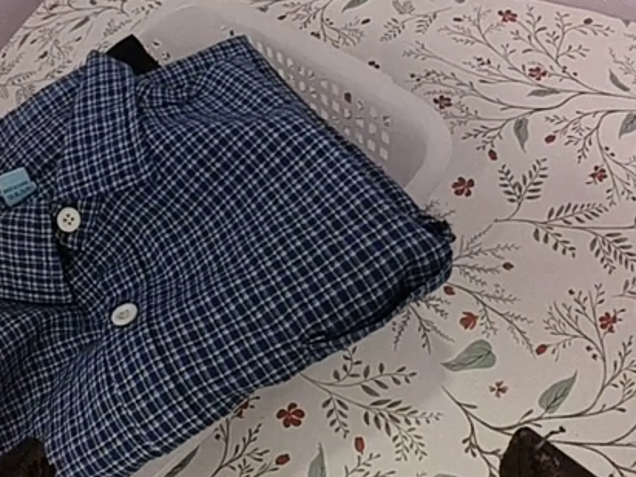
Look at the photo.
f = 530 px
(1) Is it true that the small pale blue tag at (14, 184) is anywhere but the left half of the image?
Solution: no
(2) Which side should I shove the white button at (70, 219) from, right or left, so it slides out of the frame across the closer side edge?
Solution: right
